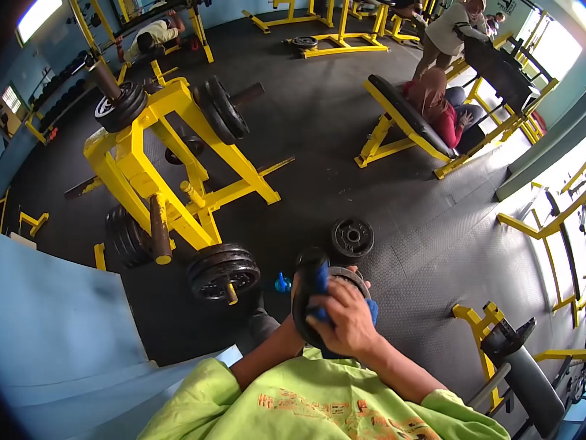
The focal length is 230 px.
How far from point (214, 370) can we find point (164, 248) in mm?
323

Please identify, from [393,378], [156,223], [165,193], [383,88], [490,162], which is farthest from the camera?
[490,162]

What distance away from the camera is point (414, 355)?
1.16 meters

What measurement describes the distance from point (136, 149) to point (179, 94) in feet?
0.65

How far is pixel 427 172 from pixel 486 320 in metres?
1.16

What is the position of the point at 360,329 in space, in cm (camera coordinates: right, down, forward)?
(9.9, 16.3, 29.6)

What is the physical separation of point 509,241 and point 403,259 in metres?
1.37

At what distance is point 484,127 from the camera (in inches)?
63.41

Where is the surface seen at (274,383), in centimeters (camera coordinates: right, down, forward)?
(-2.9, 22.7, 25.4)

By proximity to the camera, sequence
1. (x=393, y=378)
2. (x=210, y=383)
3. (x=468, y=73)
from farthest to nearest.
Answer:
1. (x=468, y=73)
2. (x=393, y=378)
3. (x=210, y=383)

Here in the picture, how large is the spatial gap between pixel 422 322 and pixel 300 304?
133.1 centimetres

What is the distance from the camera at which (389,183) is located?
1439 millimetres

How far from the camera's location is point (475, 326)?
0.99m

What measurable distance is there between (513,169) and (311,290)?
302.1cm

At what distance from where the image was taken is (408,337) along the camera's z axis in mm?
1193

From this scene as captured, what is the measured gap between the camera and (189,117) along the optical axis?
587mm

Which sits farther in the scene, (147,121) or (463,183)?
(463,183)

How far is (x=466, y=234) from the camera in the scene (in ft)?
4.50

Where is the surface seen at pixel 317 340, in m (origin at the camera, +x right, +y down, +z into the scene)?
(0.037, 0.192, 0.325)

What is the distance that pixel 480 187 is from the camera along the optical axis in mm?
1520

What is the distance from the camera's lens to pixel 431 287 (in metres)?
1.25

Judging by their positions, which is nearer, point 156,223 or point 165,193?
point 156,223

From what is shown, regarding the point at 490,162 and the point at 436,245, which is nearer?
the point at 436,245
